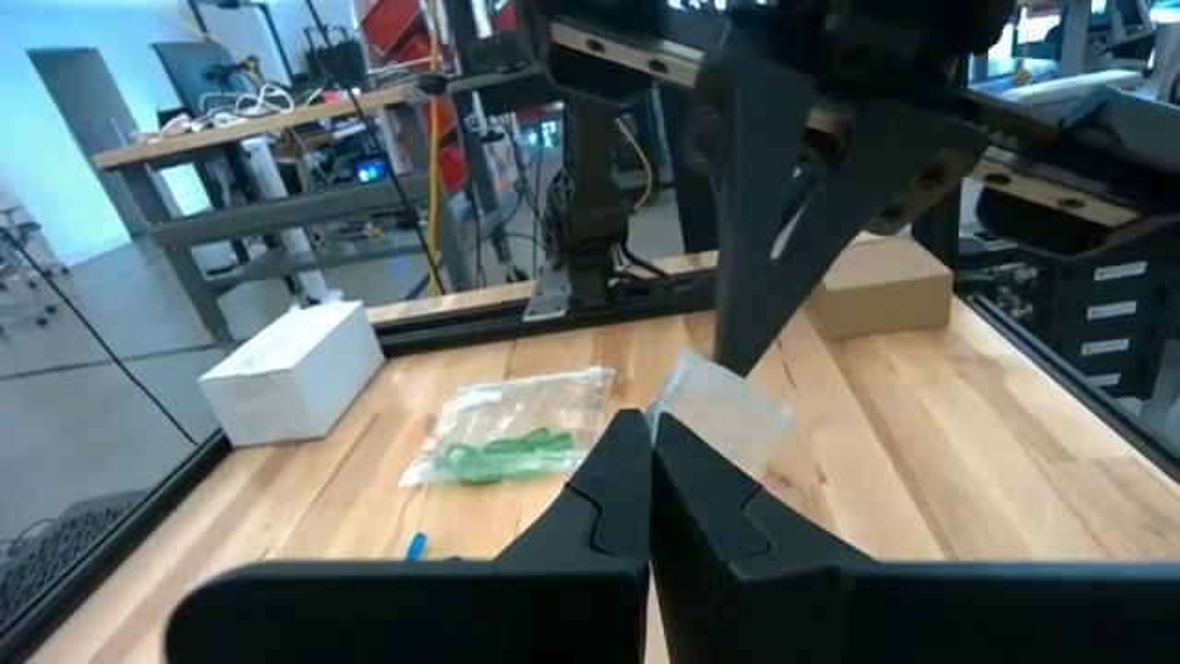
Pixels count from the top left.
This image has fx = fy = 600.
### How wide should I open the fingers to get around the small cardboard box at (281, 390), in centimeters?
I'd say 17.7 centimeters.

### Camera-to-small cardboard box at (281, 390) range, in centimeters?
Looks like 55.6 centimeters.

